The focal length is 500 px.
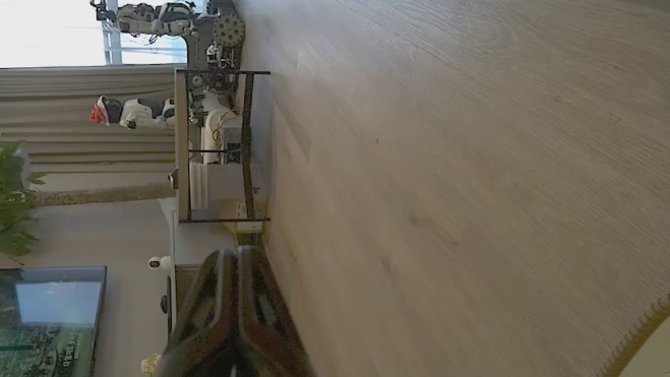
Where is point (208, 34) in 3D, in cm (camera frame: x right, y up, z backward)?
(-83.8, 103.5, -325.5)

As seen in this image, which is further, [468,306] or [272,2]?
[272,2]

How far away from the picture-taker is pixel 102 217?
320.1 cm

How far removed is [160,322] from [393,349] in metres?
1.704

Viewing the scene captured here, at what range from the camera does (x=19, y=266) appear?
281.4 centimetres

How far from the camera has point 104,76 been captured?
3542mm

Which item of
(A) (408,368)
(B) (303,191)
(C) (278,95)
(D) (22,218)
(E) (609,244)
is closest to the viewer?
(E) (609,244)

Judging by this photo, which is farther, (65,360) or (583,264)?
(65,360)

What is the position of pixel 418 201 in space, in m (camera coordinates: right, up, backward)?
(0.164, -0.028, -1.093)

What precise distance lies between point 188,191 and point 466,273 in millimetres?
1746

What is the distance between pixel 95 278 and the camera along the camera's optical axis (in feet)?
8.982

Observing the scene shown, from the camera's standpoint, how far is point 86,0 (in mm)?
3469

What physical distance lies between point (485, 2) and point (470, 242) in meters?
0.389

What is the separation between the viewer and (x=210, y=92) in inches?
143.69

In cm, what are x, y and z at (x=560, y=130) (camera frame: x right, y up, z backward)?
(28.2, 7.4, -71.2)

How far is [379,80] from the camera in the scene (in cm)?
125.2

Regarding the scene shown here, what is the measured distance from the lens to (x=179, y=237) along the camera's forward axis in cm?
254.3

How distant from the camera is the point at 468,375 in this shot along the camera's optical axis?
0.942m

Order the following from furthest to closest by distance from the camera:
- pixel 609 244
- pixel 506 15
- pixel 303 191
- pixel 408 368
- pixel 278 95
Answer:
pixel 278 95
pixel 303 191
pixel 408 368
pixel 506 15
pixel 609 244

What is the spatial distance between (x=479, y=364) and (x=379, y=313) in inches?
16.71

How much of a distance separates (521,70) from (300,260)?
56.74 inches

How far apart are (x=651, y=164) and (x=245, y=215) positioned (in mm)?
2076

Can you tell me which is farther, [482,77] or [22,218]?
[22,218]
